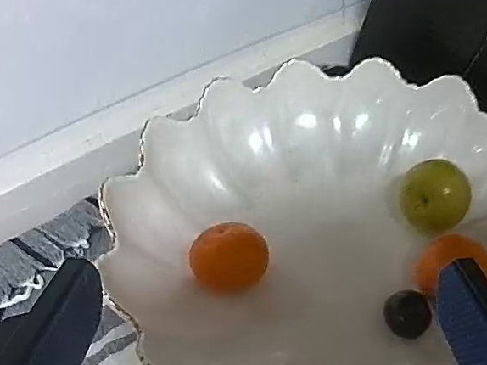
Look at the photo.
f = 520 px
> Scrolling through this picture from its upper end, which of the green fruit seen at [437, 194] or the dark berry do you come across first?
the green fruit
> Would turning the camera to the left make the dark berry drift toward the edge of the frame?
yes
